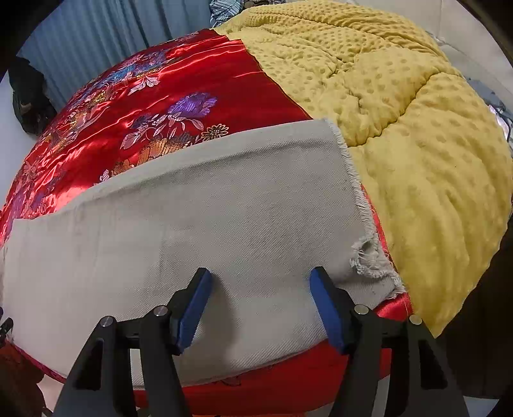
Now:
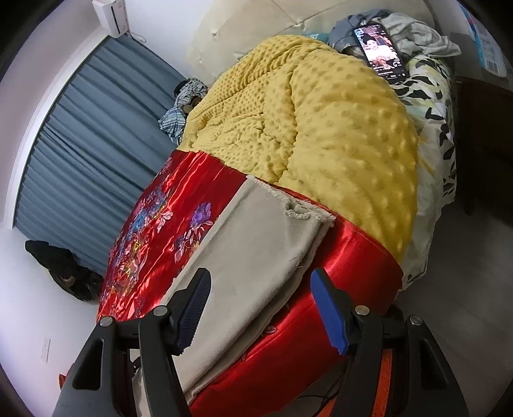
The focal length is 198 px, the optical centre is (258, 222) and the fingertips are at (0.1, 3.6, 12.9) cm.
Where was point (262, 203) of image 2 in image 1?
[328, 186]
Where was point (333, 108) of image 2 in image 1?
[477, 166]
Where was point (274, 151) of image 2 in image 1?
[354, 111]
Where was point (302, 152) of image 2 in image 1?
[403, 159]
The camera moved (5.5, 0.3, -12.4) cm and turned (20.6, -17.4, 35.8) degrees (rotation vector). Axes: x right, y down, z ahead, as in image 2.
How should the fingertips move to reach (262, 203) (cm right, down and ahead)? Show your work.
Same point in image 1: (328, 186)
Lens distortion: small
Corrected for the turn = (328, 186) rotated by (-20.6, 17.4, -35.8) degrees = (380, 196)
Parallax in x = 380 - 262 = 118 px
Pixels from centre = 380 - 258 = 122 px
Depth = (focal length × move right - pixels from centre × move ahead) / parallax = (198 × 5.5 - 122 × (-12.4)) / 118 = (1089 - (-1512.8)) / 118 = 2601.8 / 118 = 22.0 cm
Right of the camera = (x - centre x) × depth / focal length = (262 - 258) × 22.0 / 198 = 0.4 cm
Down from the camera = (y - centre y) × depth / focal length = (203 - 222) × 22.0 / 198 = -2.1 cm
From the fingertips = (right, down, depth) - fingertips = (0.4, -2.1, 22.0) - (0.1, 3.6, 12.9) = (0.3, -5.7, 9.1) cm
Between the fingers? no
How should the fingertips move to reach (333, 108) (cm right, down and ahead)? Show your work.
Same point in image 1: (477, 166)
Lens distortion: too large to triangulate
Depth by eye ≈ 17.8 cm
Right of the camera ≈ 8.2 cm
Down from the camera ≈ -12.3 cm
From the fingertips = (right, down, depth) - fingertips = (8.2, -12.3, 17.8) - (0.1, 3.6, 12.9) = (8.1, -15.9, 4.9) cm
Between the fingers? no
